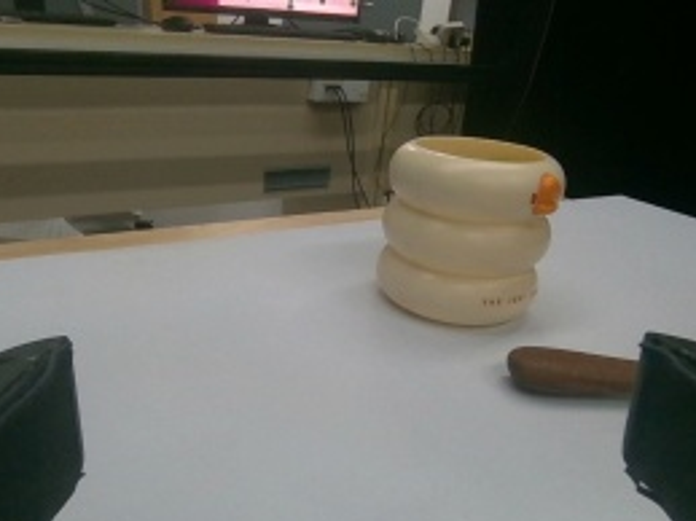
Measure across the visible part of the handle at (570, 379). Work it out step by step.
Physical size ≈ 2.1 cm
Opposite edges: (569, 396), (573, 353)
Apparent size = √((573 − 569)² + (396 − 353)²) = 43 px
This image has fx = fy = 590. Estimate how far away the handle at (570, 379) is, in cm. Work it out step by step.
Depth = focal length × physical size ÷ apparent size = 590 × 2.1 ÷ 43 = 28.8 cm
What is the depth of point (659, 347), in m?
0.081
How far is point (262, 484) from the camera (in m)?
0.227
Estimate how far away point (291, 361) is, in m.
0.312
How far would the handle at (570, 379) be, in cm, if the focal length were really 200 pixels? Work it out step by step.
Depth = focal length × physical size ÷ apparent size = 200 × 2.1 ÷ 43 = 9.8 cm
